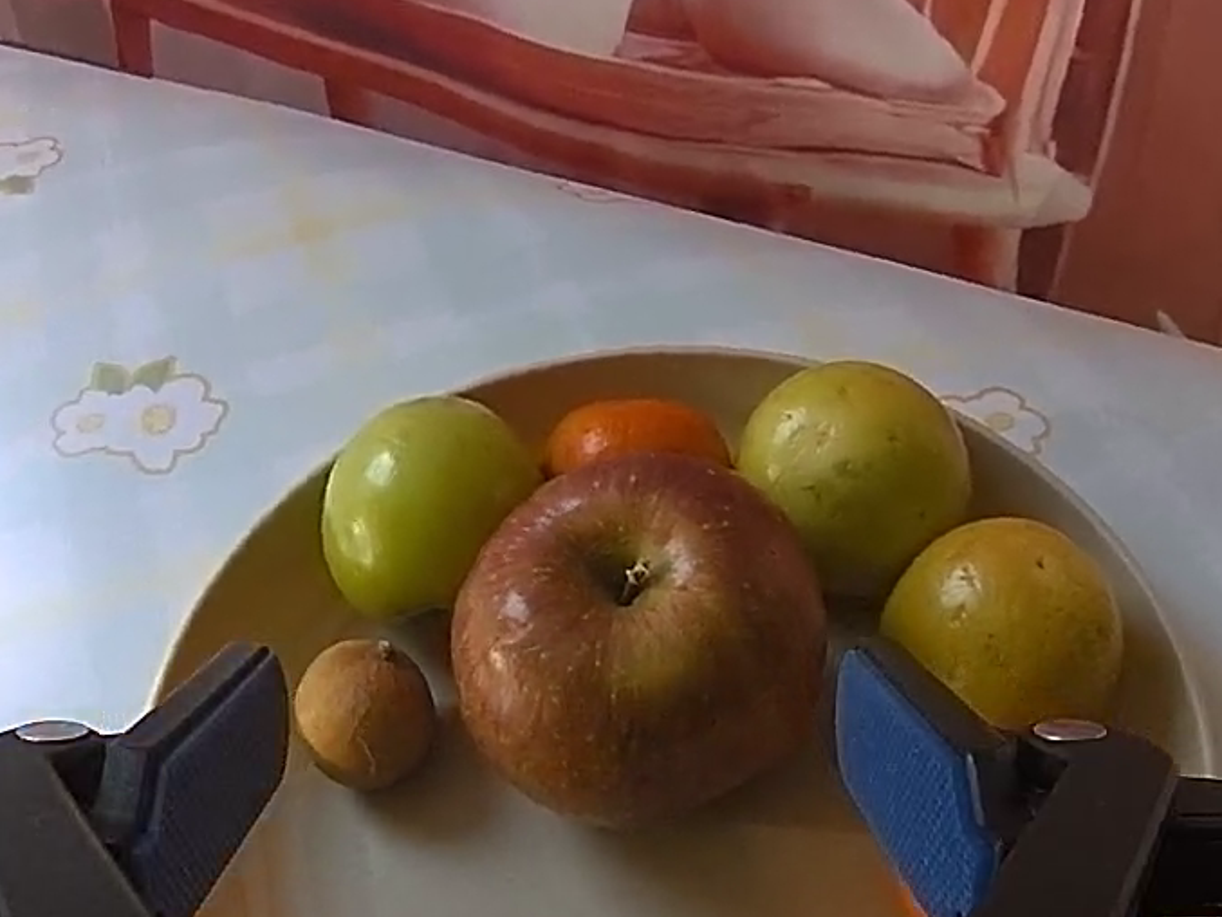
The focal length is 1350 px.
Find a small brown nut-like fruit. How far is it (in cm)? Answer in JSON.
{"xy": [358, 706], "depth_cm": 23.7}
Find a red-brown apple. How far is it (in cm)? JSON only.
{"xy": [639, 623], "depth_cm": 20.9}
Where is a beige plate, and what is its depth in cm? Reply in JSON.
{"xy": [448, 908], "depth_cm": 23.1}
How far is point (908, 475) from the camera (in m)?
0.249
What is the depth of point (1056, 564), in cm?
22.6
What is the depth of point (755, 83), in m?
0.448
